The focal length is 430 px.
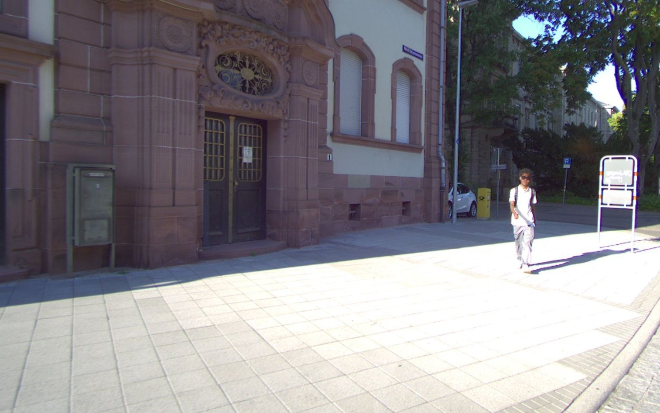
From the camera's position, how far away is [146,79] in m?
6.52

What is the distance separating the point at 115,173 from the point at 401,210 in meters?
8.58

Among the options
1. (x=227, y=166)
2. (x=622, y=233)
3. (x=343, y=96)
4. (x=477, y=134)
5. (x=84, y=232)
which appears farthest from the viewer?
(x=477, y=134)

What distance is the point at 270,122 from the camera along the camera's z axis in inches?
345

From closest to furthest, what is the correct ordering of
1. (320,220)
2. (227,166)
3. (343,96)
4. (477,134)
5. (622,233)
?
(227,166) → (320,220) → (343,96) → (622,233) → (477,134)

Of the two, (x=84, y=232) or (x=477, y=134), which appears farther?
(x=477, y=134)

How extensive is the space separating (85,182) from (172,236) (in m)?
1.44

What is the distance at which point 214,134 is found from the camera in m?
7.96

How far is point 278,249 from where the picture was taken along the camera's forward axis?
27.2ft

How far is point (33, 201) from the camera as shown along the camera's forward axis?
6.00m

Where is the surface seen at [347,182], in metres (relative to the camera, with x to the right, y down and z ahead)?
(0.46, -0.62, 11.17)

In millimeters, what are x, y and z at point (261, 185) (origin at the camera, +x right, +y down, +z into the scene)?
(-1373, -407, 8810)

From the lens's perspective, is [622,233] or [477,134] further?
[477,134]

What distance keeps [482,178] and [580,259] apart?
2768 cm

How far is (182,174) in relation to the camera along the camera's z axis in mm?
6868

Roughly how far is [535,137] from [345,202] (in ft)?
95.6

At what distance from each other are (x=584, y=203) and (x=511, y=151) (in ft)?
35.4

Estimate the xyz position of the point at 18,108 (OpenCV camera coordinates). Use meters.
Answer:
(-4.11, -1.25, 5.83)

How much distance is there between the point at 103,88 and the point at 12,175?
1.68 m

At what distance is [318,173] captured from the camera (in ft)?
32.8

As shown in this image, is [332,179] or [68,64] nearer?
[68,64]

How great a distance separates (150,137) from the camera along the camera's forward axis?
6.52 metres

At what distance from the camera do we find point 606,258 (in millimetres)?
8737
